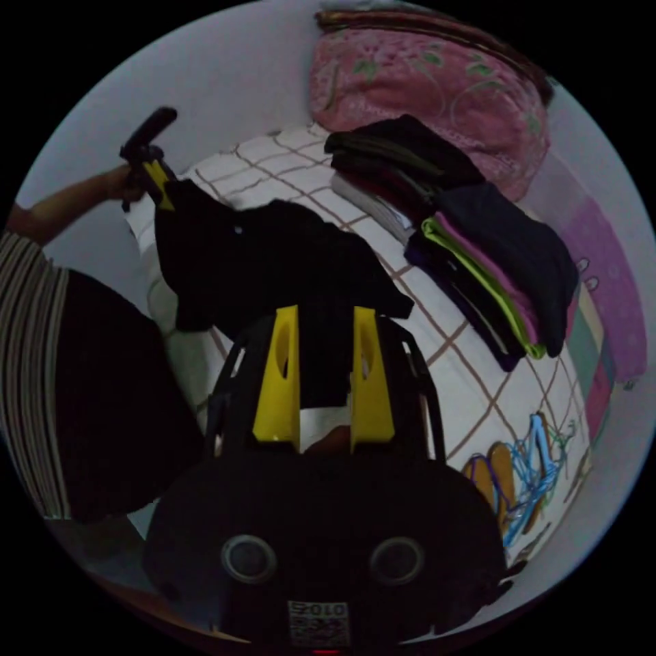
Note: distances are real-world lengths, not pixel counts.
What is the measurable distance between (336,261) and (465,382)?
48.8 cm

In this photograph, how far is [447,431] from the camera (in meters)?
0.409

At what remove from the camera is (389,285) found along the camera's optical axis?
1.604ft

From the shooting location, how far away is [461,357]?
1.536ft

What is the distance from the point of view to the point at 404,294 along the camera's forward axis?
475 millimetres

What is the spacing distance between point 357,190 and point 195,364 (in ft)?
2.487

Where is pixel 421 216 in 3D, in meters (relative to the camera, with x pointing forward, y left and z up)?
(0.447, -0.273, 0.339)

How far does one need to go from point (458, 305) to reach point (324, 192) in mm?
651

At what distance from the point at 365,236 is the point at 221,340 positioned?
0.539 metres

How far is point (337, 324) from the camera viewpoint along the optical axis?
1.527 feet

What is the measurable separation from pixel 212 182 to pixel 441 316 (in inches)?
46.45

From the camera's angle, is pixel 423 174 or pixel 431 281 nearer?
pixel 423 174

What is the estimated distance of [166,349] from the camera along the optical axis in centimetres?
45.9

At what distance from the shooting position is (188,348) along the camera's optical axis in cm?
46.2

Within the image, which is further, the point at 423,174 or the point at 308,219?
the point at 308,219

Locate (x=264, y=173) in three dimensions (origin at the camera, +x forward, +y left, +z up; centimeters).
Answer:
(70.6, 29.7, 78.2)

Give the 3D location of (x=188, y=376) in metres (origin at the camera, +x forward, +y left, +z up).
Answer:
(0.439, 0.369, -0.109)

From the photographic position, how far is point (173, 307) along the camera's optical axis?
1.641 feet

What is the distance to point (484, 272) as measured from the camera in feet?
1.187

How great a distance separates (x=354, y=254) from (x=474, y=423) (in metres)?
0.578
